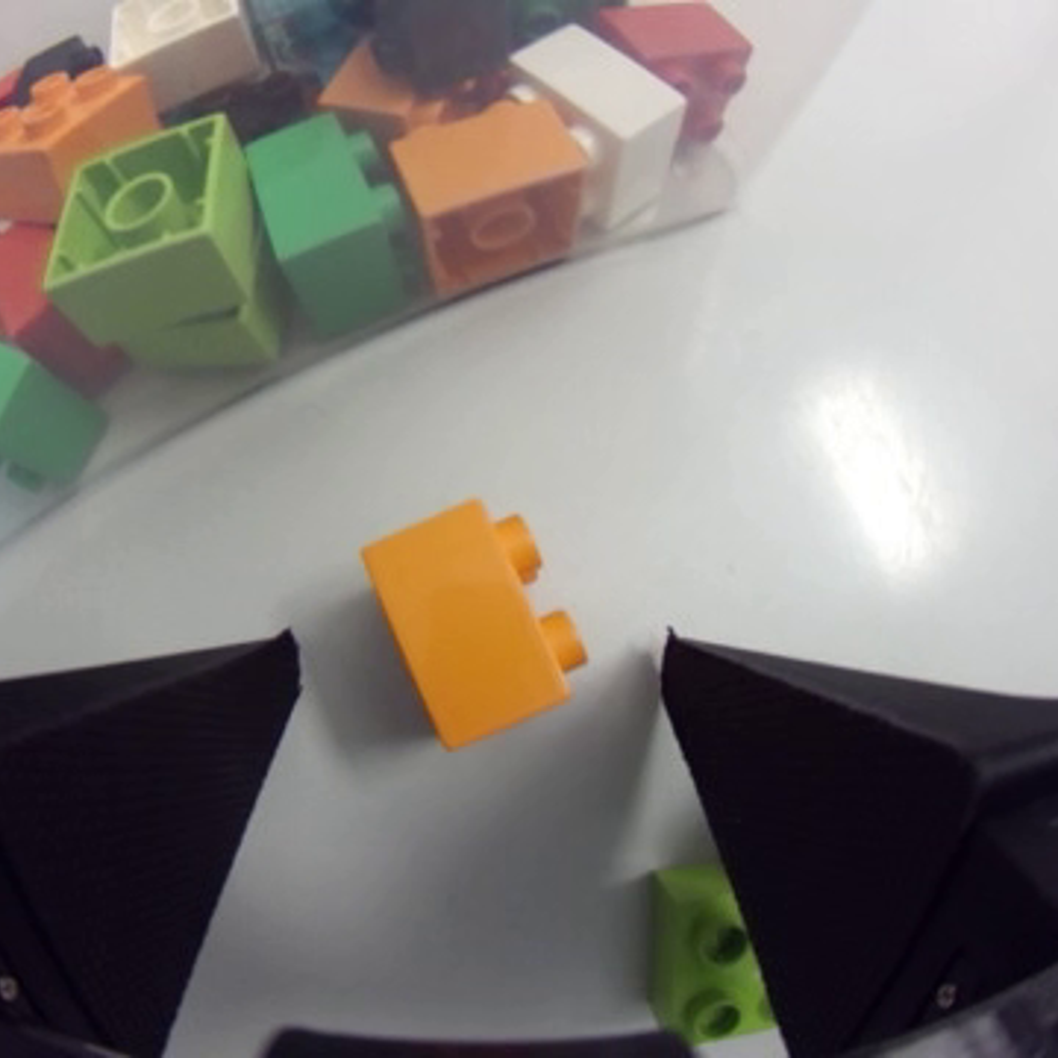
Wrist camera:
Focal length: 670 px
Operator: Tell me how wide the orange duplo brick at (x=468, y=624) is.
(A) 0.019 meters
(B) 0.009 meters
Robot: (A)
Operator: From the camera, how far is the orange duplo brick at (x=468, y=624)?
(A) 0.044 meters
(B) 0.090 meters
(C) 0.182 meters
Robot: (B)
